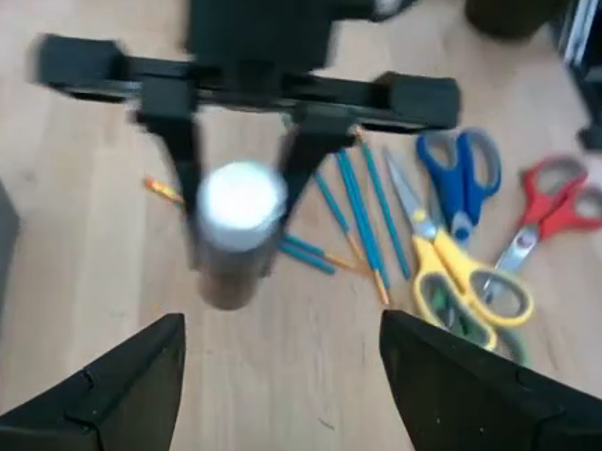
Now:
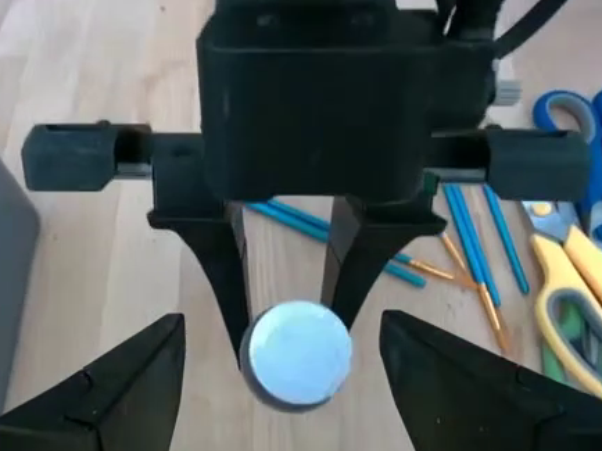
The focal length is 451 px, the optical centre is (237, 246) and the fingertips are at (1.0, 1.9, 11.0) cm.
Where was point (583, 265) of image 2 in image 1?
[445, 256]
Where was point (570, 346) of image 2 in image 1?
[436, 314]
